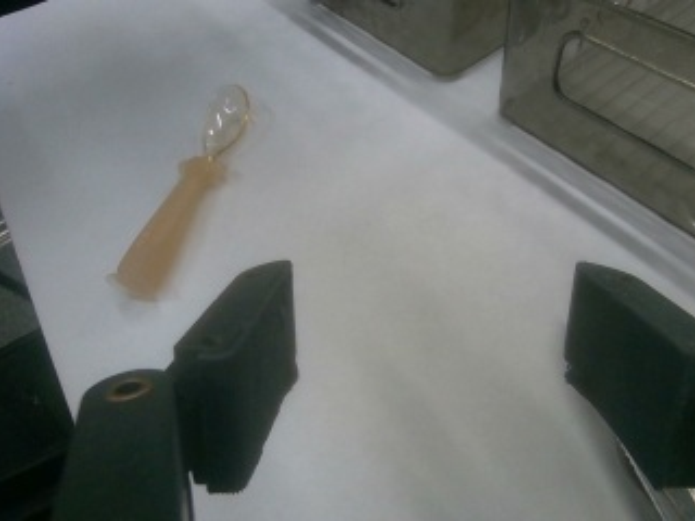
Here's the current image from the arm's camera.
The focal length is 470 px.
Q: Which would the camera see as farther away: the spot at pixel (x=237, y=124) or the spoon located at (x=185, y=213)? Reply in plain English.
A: For the spot at pixel (x=237, y=124) versus the spoon located at (x=185, y=213), the deeper object is the spot at pixel (x=237, y=124).
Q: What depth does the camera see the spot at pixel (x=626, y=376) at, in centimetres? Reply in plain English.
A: Measured from the camera, the spot at pixel (x=626, y=376) is 7.7 cm away.
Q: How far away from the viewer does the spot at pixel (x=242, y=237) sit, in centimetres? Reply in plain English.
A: The z-distance from the camera to the spot at pixel (x=242, y=237) is 22.9 cm.
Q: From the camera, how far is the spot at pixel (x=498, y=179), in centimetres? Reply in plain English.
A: The estimated depth of the spot at pixel (x=498, y=179) from the camera is 22.3 cm.
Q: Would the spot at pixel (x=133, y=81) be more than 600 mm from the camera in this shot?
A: No.
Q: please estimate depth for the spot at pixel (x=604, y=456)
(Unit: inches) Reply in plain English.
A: The spot at pixel (x=604, y=456) appears at a camera distance of 5.9 in.
